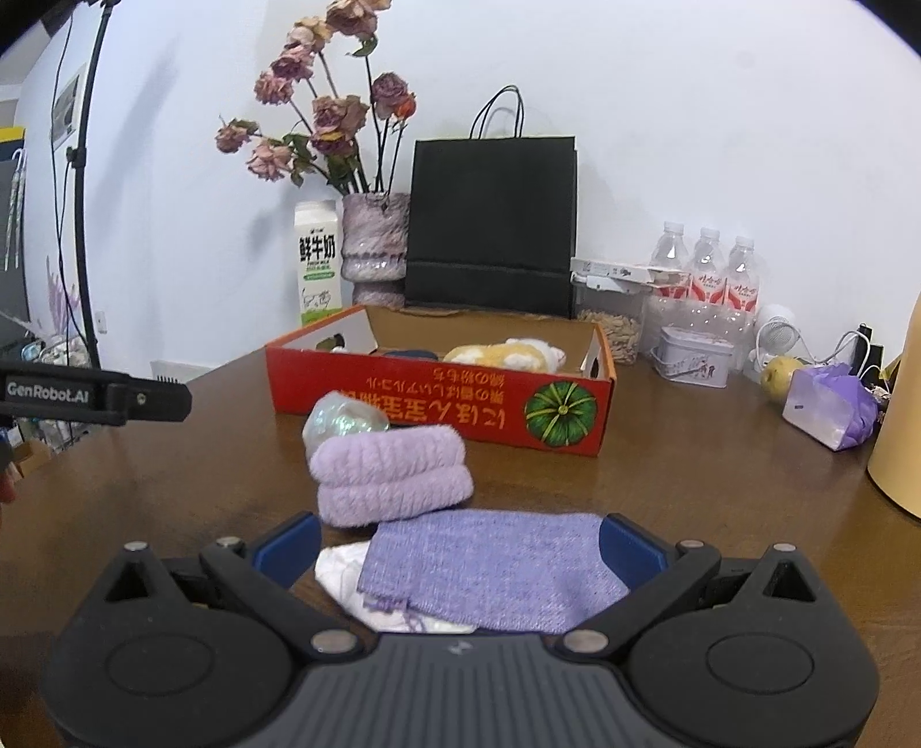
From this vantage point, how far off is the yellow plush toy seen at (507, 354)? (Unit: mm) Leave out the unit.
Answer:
378
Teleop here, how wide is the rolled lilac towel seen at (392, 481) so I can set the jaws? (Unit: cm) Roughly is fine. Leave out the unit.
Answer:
6
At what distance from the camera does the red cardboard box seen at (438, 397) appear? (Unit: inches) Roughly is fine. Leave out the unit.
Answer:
14
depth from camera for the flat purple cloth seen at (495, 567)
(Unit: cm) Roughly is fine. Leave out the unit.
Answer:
22
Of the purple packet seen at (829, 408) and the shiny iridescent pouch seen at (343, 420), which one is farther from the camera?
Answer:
purple packet
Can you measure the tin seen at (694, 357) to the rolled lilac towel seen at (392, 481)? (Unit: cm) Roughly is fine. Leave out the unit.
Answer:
47
